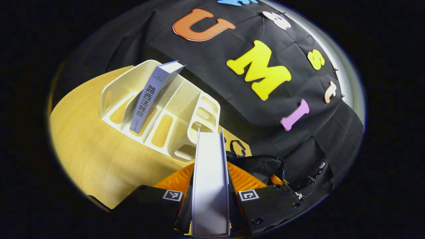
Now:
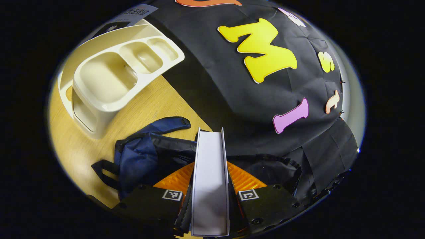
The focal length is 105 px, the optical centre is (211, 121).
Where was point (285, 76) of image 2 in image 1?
[283, 88]
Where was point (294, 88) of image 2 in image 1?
[292, 94]
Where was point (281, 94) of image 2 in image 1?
[282, 103]
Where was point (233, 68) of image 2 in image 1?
[245, 94]
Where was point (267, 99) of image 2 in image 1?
[273, 109]
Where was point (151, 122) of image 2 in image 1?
hidden
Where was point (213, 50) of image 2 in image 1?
[229, 85]
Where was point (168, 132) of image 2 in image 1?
hidden
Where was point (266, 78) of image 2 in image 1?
[270, 95]
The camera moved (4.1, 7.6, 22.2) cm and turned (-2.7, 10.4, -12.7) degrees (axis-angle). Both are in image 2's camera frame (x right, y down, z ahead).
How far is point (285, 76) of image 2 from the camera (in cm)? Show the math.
Match in image 1: (283, 88)
Lens distortion: too large to triangulate
Depth by eye ≈ 35.2 cm
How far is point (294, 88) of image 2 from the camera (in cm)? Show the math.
Match in image 1: (292, 94)
Lens distortion: too large to triangulate
Depth by eye ≈ 37.4 cm
